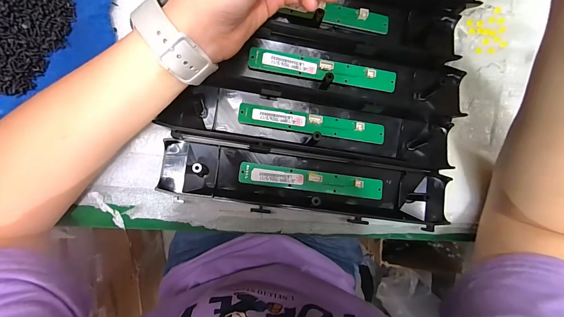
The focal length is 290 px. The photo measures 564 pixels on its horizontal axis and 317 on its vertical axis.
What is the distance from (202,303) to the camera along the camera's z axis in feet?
0.881

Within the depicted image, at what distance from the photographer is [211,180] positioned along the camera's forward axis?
0.276 m

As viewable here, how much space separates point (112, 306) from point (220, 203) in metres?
0.572

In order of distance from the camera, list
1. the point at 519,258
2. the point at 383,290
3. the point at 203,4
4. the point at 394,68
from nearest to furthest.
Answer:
the point at 203,4 < the point at 519,258 < the point at 394,68 < the point at 383,290

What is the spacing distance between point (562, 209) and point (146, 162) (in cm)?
34.1

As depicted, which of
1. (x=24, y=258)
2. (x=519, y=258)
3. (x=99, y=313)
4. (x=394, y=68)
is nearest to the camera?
(x=24, y=258)

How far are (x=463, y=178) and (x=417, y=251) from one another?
29.15 inches

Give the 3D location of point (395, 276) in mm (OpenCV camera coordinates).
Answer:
(417, 435, 1076)

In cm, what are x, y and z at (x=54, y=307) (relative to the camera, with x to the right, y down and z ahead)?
(-16.2, 10.7, 20.9)

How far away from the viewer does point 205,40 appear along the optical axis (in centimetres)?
18.6

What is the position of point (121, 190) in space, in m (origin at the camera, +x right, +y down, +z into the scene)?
(-0.151, 0.030, 0.276)

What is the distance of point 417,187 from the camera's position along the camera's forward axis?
300 millimetres

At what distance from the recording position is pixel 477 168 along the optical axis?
310 mm

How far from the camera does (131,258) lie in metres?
0.775

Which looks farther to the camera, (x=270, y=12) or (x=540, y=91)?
(x=270, y=12)

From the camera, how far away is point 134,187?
0.891 feet

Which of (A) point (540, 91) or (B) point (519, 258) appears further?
(B) point (519, 258)

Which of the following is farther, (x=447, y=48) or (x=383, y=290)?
(x=383, y=290)

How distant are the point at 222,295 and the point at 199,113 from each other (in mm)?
174

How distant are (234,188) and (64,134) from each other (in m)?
0.140

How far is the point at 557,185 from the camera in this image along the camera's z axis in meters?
0.209

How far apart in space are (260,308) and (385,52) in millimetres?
266

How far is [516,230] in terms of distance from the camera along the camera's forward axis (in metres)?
0.257
